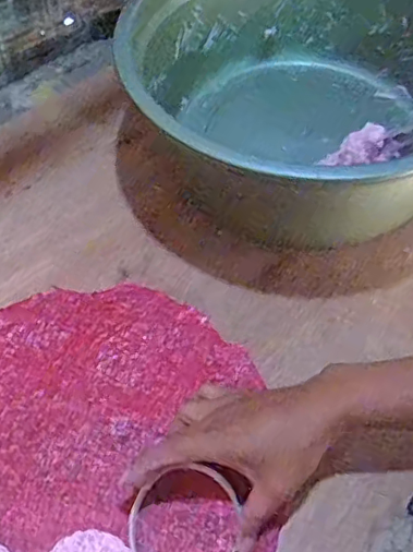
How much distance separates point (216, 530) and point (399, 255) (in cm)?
33.7

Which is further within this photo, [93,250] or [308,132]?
[308,132]

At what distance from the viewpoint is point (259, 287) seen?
64.9cm

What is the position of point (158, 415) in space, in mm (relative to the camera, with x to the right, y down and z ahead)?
(-42, 120, 569)

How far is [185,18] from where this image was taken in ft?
2.427

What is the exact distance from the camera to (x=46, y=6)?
0.933 metres

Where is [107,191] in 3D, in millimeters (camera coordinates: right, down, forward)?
(-118, -102, 728)

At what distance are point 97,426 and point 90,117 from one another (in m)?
0.411

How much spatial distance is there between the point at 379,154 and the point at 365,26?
0.292 metres

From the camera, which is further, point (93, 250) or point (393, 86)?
point (393, 86)

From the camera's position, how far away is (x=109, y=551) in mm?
501

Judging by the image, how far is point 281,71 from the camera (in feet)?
2.777

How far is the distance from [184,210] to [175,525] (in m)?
0.320

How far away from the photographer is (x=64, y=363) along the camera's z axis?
1.947 feet

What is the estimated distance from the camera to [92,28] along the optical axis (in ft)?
3.312

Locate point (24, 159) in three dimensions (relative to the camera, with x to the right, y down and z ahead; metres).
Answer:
(-0.226, -0.146, 0.755)

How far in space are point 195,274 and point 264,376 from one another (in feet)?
0.431

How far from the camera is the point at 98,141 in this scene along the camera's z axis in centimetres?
76.9

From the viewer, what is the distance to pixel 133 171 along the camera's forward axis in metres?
0.736

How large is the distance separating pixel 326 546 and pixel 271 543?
4.3 centimetres
